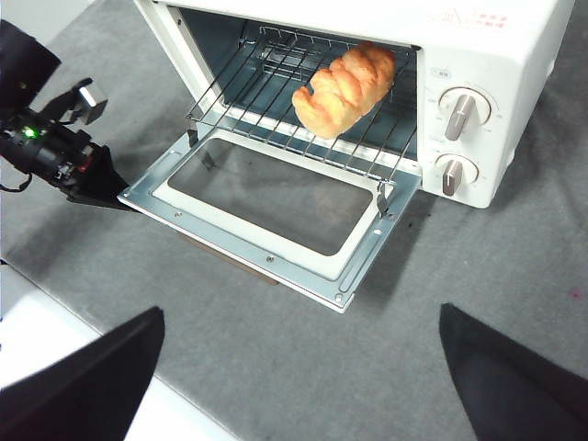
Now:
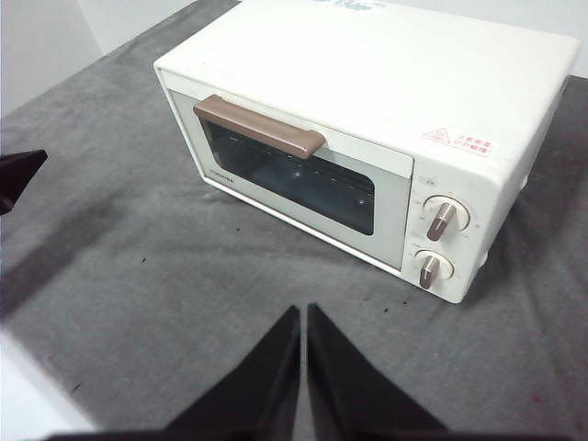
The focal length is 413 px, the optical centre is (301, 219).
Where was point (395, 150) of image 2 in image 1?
[401, 42]
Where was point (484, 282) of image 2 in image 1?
[513, 183]
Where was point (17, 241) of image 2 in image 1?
[39, 203]
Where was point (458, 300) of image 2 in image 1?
[486, 205]
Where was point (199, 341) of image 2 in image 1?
[227, 276]
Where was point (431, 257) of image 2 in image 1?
[452, 161]
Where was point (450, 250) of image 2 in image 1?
[473, 149]
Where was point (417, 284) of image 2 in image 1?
[440, 193]
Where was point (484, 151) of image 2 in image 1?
[501, 26]
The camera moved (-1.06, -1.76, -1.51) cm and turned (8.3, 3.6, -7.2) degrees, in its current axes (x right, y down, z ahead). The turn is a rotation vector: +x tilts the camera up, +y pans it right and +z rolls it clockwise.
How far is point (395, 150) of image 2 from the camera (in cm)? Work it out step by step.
In image 1: (401, 42)
Lens distortion: small
With the camera's turn undone = (401, 42) rotated by (-8.3, -3.6, 7.2) degrees = (386, 122)
Shift in y = 122 - 150 = -28 px
Pixels from centre = 122 - 219 = -97 px
Depth = (focal length × move down - pixels from centre × move ahead) / shift = (413 × (-1.76) - (-97) × (-1.51)) / (-28) = (-726.88 - 146.47) / (-28) = -873.35 / (-28) = 31.2 cm
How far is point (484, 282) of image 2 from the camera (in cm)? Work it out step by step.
In image 1: (513, 183)
Lens distortion: small
With the camera's turn undone = (513, 183) rotated by (-8.3, -3.6, 7.2) degrees = (481, 268)
Shift in y = 268 - 282 = -14 px
Pixels from centre = 268 - 219 = 49 px
Depth = (focal length × move down - pixels from centre × move ahead) / shift = (413 × (-1.76) - 49 × (-1.51)) / (-14) = (-726.88 - (-73.99)) / (-14) = -652.89 / (-14) = 46.6 cm
